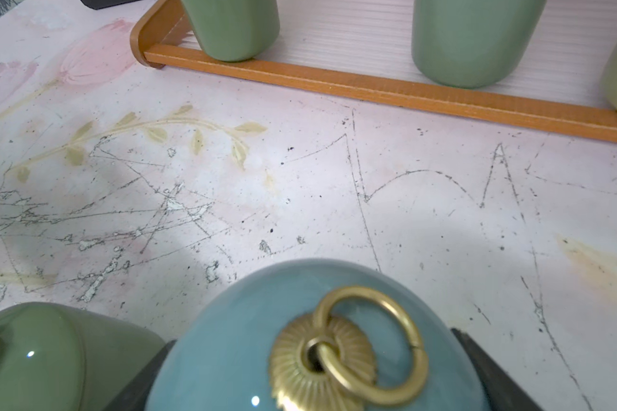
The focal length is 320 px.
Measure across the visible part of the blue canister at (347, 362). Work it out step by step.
True span ≈ 6.8 cm
Edge pixels: (165, 362), (469, 362)
Span in the image = 469 - 165 = 304 px
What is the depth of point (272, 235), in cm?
21.7
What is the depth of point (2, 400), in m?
0.110
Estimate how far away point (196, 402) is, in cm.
6.2
